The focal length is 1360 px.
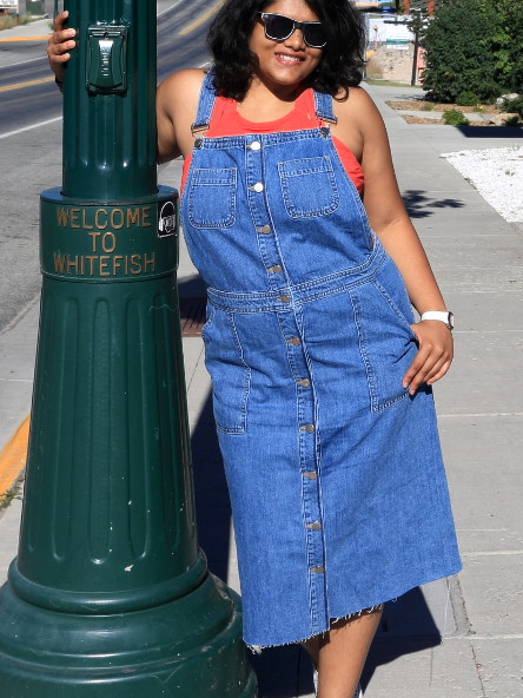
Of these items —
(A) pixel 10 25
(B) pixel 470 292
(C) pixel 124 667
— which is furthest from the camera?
(A) pixel 10 25

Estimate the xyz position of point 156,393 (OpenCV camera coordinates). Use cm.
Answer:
(-25, 10, 324)

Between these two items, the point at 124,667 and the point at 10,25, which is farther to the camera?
the point at 10,25

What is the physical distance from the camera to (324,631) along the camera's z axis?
3253 mm

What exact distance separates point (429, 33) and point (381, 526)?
73.4 ft

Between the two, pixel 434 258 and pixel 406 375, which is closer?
pixel 406 375

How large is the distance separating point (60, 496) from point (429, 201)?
10257 millimetres

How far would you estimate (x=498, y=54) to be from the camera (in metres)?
23.8

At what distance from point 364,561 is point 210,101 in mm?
1155

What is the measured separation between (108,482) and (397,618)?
145 centimetres

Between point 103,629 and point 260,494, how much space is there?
475mm

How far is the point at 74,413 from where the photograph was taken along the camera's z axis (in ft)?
10.5

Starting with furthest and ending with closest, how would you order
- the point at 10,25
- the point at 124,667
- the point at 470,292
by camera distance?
the point at 10,25, the point at 470,292, the point at 124,667

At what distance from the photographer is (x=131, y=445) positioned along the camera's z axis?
321cm

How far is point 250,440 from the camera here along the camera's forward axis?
319 centimetres

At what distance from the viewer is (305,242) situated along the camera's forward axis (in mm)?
3114

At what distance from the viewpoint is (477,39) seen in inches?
942

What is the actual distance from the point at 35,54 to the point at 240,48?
51056mm

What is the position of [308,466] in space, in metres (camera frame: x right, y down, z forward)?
(0.11, 0.27, 3.18)

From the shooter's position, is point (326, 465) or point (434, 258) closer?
point (326, 465)

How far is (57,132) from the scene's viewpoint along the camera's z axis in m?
21.4

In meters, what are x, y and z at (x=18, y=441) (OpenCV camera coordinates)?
(-1.10, 0.42, 6.20)

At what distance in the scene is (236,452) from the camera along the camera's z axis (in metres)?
3.21
